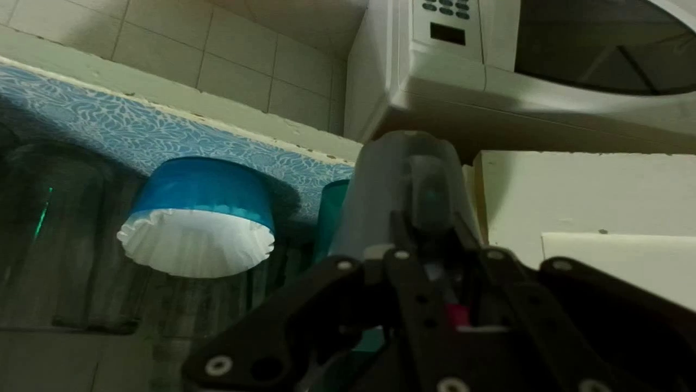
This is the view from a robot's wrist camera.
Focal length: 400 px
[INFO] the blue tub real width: 10.7 centimetres.
